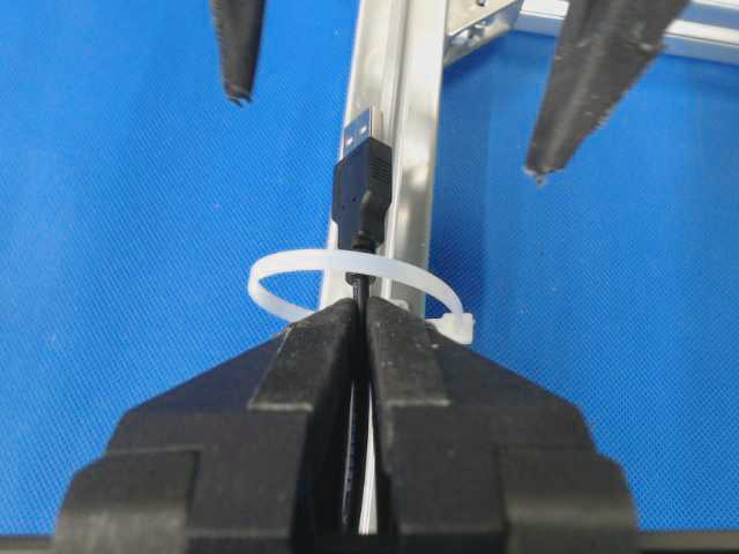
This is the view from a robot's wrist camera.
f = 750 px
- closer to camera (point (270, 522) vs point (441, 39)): point (270, 522)
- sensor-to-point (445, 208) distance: 0.253 m
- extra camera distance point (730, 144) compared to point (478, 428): 0.198 m
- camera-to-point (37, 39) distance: 0.265 m
